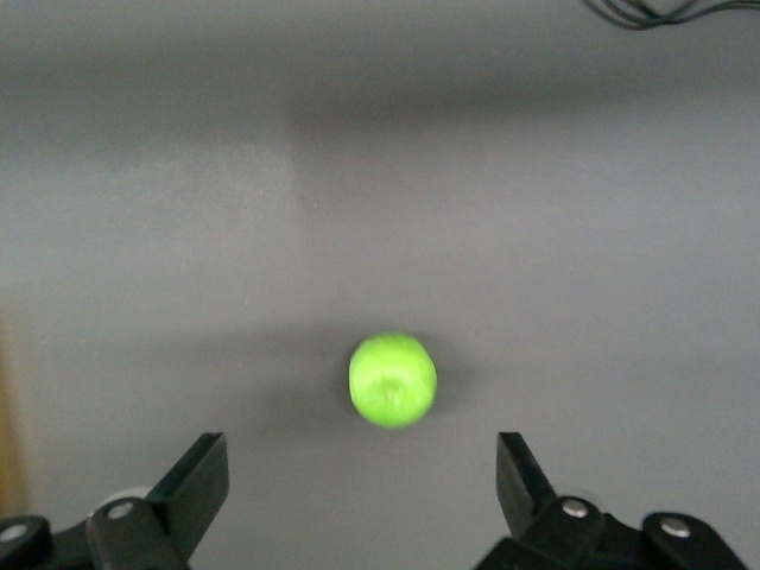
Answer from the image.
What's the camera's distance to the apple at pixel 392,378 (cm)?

36.1

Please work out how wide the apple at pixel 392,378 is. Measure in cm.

7.1

